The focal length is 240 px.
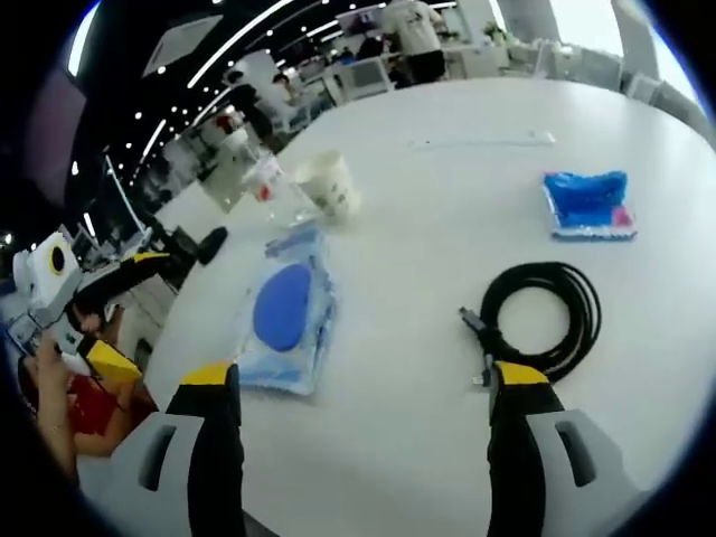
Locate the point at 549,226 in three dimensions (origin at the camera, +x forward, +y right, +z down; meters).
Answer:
(0.190, 0.195, -0.039)

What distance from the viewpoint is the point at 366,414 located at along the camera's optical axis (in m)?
0.160

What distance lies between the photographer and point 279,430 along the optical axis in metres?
0.172

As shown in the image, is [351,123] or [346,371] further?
[351,123]

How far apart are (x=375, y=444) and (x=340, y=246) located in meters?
0.221

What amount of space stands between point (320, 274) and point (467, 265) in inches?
6.15

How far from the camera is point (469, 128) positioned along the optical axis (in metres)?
0.365

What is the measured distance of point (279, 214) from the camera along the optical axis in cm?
34.4

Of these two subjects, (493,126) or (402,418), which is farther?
(493,126)

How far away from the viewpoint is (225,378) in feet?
0.260

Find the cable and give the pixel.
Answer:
[549, 318]

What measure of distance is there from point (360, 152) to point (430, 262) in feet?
1.058

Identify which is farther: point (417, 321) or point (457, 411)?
point (417, 321)

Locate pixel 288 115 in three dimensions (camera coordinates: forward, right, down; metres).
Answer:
(2.283, -0.873, -1.730)

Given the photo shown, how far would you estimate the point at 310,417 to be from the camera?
0.565ft

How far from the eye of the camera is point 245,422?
7.32 inches

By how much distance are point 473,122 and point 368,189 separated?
0.272 metres

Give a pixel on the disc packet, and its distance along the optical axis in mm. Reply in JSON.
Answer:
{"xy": [285, 313], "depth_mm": 243}

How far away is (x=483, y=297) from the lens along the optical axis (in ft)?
0.592
